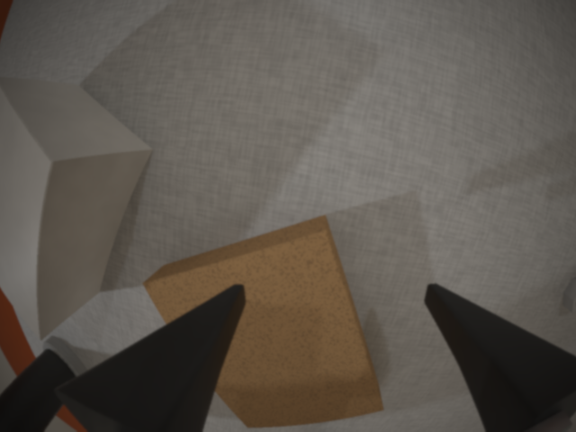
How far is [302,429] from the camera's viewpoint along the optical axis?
22.2 centimetres

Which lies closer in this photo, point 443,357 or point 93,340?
point 443,357

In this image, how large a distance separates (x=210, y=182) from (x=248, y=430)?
0.28 metres

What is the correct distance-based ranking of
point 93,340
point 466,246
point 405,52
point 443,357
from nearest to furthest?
point 405,52 → point 466,246 → point 443,357 → point 93,340

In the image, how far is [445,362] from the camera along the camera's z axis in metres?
0.18

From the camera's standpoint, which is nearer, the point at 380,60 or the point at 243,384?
the point at 380,60

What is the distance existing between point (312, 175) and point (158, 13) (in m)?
0.16

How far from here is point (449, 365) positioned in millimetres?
180

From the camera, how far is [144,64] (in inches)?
5.65

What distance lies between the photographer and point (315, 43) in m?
0.13

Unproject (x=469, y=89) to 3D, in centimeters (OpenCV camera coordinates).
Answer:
(11.2, -8.0, 12.4)

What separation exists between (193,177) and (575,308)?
0.36m

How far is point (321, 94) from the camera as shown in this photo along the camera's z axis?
0.14m

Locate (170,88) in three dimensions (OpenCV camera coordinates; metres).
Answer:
(-0.077, -0.082, 0.147)

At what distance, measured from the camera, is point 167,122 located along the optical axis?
6.02 inches

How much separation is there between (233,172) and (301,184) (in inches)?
1.65

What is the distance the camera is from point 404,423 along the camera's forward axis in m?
0.21

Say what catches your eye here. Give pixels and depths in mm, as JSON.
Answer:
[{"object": "box", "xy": [281, 327], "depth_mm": 146}]
